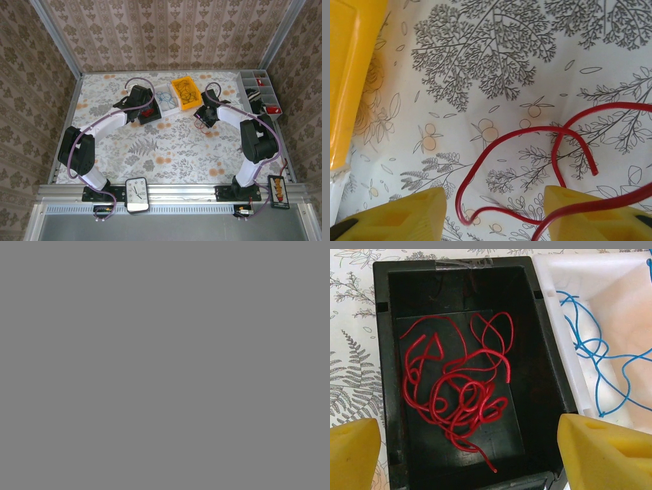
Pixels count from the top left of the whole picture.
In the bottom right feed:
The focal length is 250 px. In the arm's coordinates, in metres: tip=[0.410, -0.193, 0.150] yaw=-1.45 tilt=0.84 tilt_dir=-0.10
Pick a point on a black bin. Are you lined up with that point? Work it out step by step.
Black bin: pixel (381, 376)
Where the gripper would land if lowered straight down: (433, 430)
Offset right in the picture ≈ -0.039 m
Offset up in the picture ≈ 0.030 m
Picture right, in the arm's axes = (cos(yaw), sin(yaw)) = (cos(-1.45), sin(-1.45)) = (0.121, -0.993)
Picture up, in the arm's axes = (-sin(yaw), cos(yaw)) = (0.993, 0.121)
Move = offset right * picture right + offset up * picture up = -0.039 * (0.121, -0.993) + 0.030 * (0.993, 0.121) = (0.025, 0.042) m
New position = tip + move = (0.410, -0.193) + (0.025, 0.042) = (0.435, -0.151) m
Distance to move = sqrt(0.025^2 + 0.042^2) = 0.049 m
Lined up (within 0.02 m)? 0.049 >= 0.02, so no
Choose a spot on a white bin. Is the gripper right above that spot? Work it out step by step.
White bin: pixel (572, 364)
Where the gripper would land if lowered straight down: (433, 430)
Offset right in the picture ≈ 0.087 m
Offset up in the picture ≈ 0.041 m
Picture right, in the arm's axes = (cos(yaw), sin(yaw)) = (cos(-1.45), sin(-1.45)) = (0.121, -0.993)
Picture up, in the arm's axes = (-sin(yaw), cos(yaw)) = (0.993, 0.121)
Move = offset right * picture right + offset up * picture up = 0.087 * (0.121, -0.993) + 0.041 * (0.993, 0.121) = (0.051, -0.081) m
New position = tip + move = (0.410, -0.193) + (0.051, -0.081) = (0.461, -0.274) m
Distance to move = sqrt(0.051^2 + (-0.081)^2) = 0.096 m
Lined up (within 0.02 m)? 0.096 >= 0.02, so no
